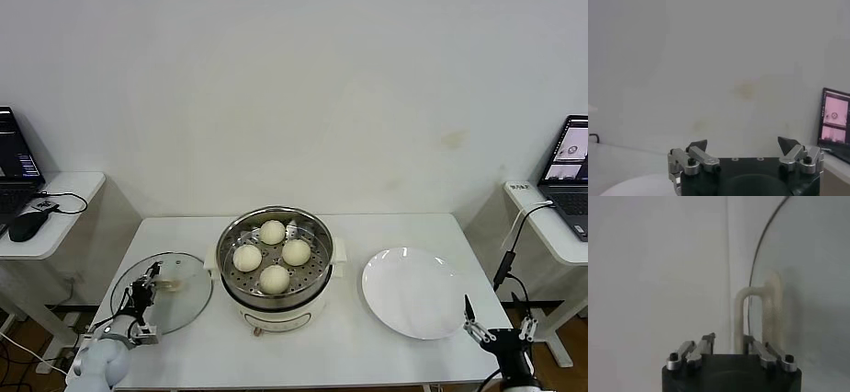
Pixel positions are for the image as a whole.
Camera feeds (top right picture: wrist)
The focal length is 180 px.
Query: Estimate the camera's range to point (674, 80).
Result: 71.5 cm or so.
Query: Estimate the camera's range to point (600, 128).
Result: 70.8 cm or so.
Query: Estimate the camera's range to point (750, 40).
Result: 72.2 cm or so.
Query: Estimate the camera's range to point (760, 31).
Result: 72.4 cm or so.
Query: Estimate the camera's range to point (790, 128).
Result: 74.6 cm or so.
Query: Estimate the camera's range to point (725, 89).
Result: 72.2 cm or so.
